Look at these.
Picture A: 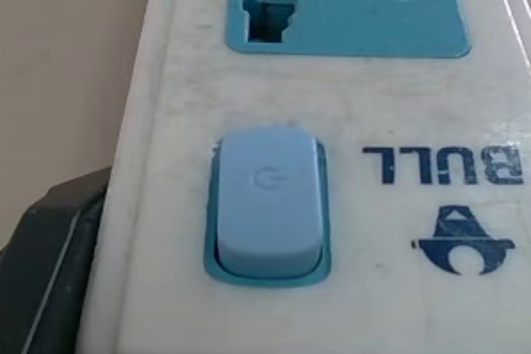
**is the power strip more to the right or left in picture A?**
Right.

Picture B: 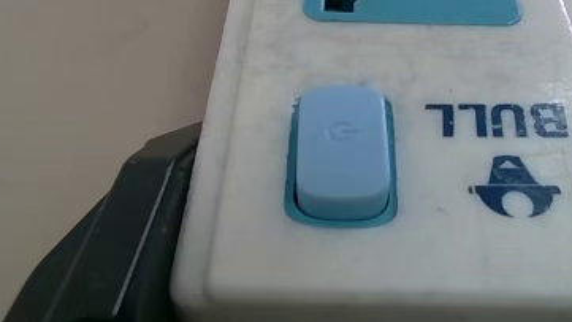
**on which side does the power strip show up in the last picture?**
Right.

